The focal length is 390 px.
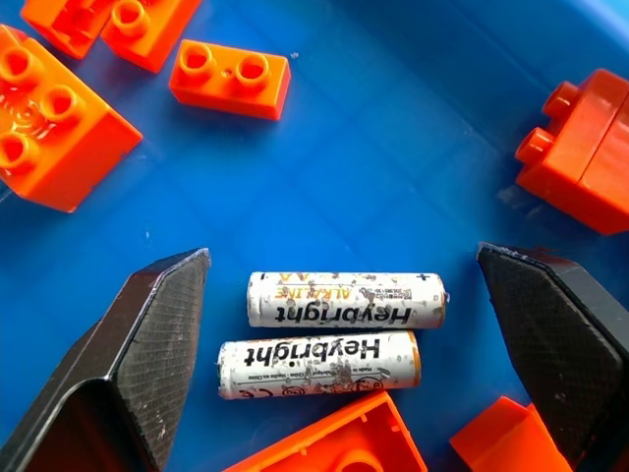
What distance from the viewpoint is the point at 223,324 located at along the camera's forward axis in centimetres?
10.7

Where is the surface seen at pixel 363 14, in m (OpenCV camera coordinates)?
(0.017, -0.069, 0.121)

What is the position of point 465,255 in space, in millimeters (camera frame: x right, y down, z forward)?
(43, 5, 108)

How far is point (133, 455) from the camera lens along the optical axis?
62 millimetres

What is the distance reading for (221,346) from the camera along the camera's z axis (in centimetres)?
9.7

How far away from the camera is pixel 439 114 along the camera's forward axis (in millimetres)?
115

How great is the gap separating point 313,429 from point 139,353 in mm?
51

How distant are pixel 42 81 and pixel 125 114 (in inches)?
0.93

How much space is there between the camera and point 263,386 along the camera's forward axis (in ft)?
0.300

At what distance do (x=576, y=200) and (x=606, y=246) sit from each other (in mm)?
19

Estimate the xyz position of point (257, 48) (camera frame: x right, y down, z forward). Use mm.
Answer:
(-16, -58, 120)

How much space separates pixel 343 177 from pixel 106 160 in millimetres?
68

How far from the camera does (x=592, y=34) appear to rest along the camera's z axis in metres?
0.114

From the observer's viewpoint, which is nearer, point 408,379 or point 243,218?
point 408,379

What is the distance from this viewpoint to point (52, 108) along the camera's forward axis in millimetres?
96

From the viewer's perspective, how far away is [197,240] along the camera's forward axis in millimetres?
111

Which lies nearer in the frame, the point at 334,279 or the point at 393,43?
the point at 334,279

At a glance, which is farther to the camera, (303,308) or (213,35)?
(213,35)

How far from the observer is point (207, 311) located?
10.8cm

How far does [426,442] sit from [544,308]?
5.1 cm

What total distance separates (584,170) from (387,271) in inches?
2.14
